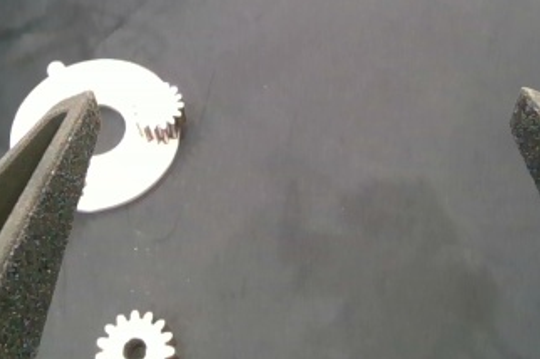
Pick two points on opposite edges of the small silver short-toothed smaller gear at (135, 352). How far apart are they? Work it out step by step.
Physical size: about 5.0 cm
Endpoints: (98, 352), (173, 352)
Size in pixels = 173 - 98 = 75 px
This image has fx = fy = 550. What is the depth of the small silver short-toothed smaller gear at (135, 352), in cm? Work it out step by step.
Depth = focal length * physical size / size in pixels = 550 * 5.0 / 75 = 36.7 cm
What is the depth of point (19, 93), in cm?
47.2
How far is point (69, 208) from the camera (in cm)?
11.0
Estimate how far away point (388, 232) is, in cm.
42.2
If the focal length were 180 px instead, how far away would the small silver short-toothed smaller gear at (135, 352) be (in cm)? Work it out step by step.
Depth = focal length * physical size / size in pixels = 180 * 5.0 / 75 = 12.0 cm
